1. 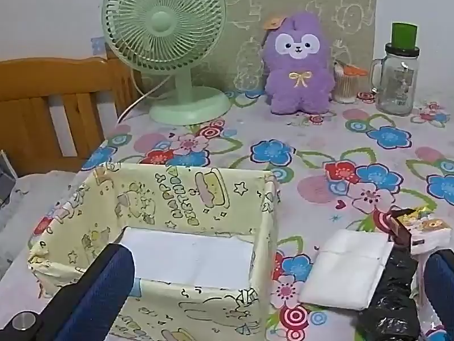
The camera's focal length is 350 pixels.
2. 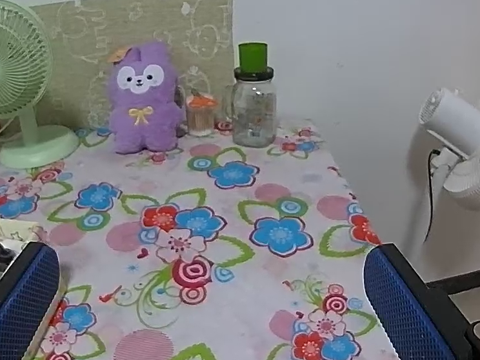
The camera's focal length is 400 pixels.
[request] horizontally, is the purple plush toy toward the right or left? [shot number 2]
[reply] left
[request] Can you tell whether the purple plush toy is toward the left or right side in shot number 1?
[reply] right
